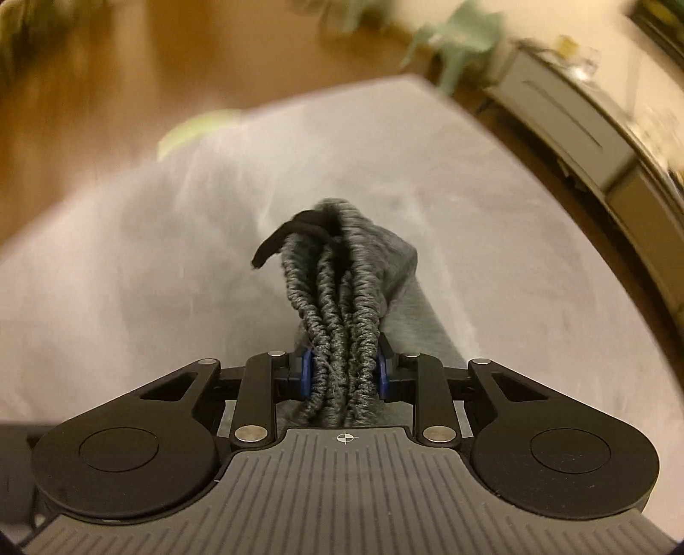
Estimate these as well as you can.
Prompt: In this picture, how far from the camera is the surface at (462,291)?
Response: It's roughly 24.9 cm from the lens.

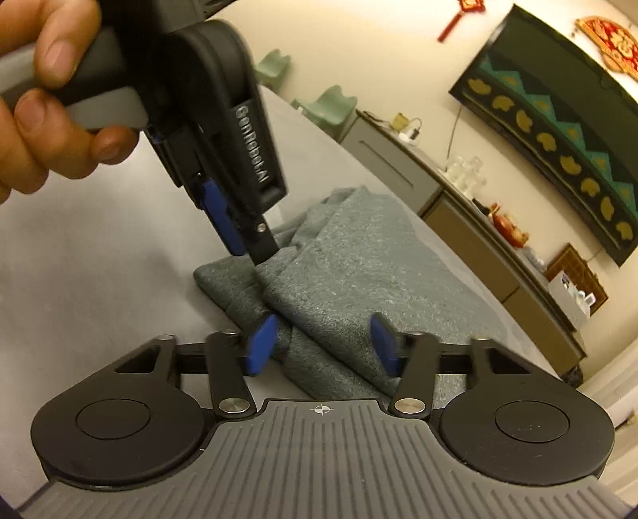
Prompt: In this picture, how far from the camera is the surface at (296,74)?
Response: It's roughly 200.2 cm from the lens.

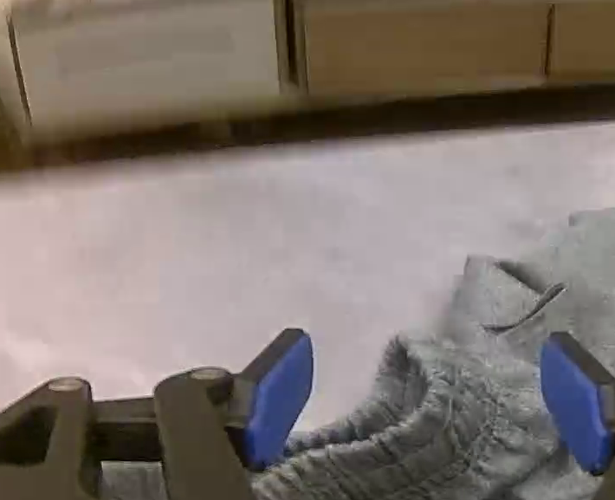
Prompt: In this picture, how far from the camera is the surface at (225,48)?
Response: It's roughly 134.6 cm from the lens.

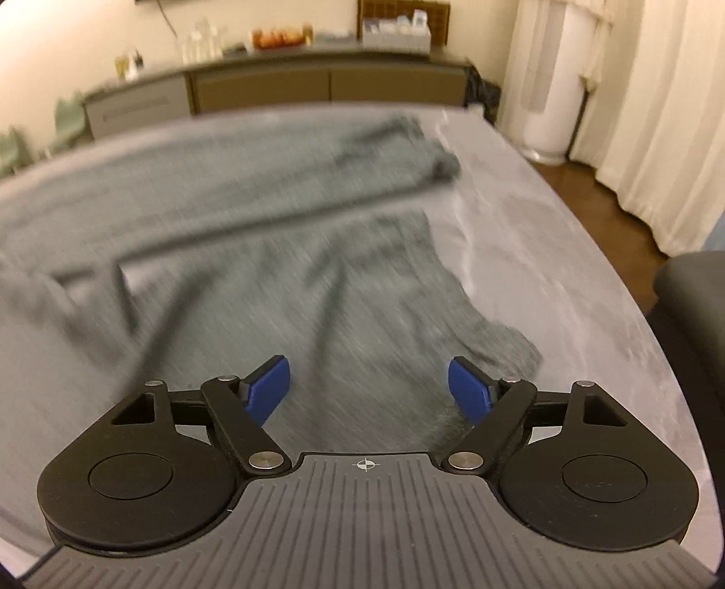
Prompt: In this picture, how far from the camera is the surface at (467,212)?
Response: It's roughly 26.0 cm from the lens.

